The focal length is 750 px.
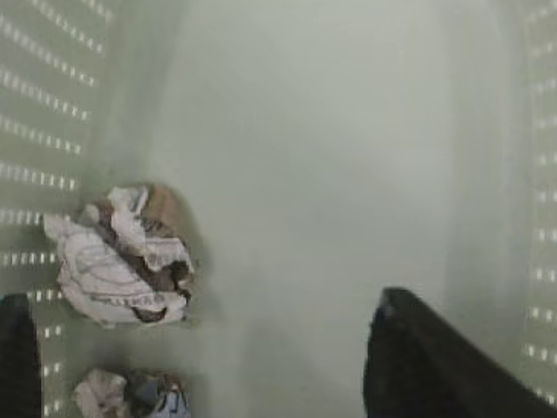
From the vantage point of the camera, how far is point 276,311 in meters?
0.225

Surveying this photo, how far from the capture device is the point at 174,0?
0.226 m

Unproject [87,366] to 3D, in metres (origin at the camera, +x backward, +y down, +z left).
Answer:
(-0.221, 0.046, 0.056)

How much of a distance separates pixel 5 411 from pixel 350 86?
6.11 inches

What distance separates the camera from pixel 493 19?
0.740 ft

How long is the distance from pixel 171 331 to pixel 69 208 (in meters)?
0.048

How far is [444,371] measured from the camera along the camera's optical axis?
0.309 feet

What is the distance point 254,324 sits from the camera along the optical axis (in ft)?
0.738

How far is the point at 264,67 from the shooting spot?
0.227 meters

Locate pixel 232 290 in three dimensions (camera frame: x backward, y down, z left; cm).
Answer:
(-22.5, 2.4, 1.4)

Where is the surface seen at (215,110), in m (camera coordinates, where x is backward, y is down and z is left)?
(-0.227, -0.030, 0.019)

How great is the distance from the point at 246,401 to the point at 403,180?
8.0cm

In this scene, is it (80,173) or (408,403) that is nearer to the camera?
(408,403)

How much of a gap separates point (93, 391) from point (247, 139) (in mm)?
86

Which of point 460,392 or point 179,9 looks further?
point 179,9

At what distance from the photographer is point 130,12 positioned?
0.222m

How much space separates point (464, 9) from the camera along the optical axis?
8.94 inches

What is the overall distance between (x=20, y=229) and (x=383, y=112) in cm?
11.1

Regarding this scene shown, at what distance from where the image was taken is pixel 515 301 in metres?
0.222

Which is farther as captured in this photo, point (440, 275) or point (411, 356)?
point (440, 275)

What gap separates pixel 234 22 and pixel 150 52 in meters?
0.028
